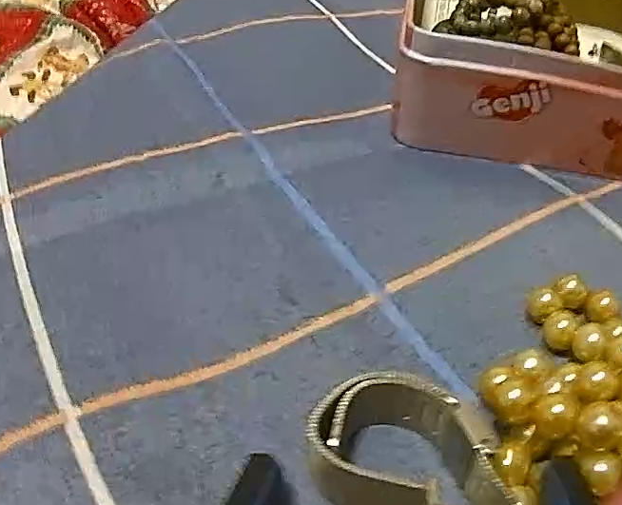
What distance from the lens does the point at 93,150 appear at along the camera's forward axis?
0.20m

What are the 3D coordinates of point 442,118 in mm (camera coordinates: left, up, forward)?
(-48, 51, 213)

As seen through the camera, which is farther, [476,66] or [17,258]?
[476,66]

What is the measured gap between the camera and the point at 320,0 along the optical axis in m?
0.32

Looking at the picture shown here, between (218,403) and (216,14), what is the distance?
232mm

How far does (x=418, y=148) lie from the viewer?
222 mm

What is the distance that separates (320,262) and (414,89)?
8.1 centimetres

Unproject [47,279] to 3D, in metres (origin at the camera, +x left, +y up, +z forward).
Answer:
(0.076, -0.006, 0.157)

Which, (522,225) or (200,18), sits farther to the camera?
(200,18)

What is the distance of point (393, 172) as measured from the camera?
207 mm

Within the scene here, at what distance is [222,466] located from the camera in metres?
0.12

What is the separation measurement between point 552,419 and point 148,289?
0.11 metres

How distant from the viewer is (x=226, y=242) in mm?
175

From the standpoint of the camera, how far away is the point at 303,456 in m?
0.13

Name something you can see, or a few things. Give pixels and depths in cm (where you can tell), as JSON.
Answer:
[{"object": "gold bead strand", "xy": [603, 414]}, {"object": "pink open tin", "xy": [593, 119], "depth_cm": 20.0}, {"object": "silver mesh-band watch", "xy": [441, 490]}, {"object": "blue checked tablecloth", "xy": [213, 252], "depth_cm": 17.1}]

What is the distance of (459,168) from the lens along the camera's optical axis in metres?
0.21

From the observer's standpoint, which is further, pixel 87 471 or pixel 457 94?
pixel 457 94

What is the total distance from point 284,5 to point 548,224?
0.665 feet
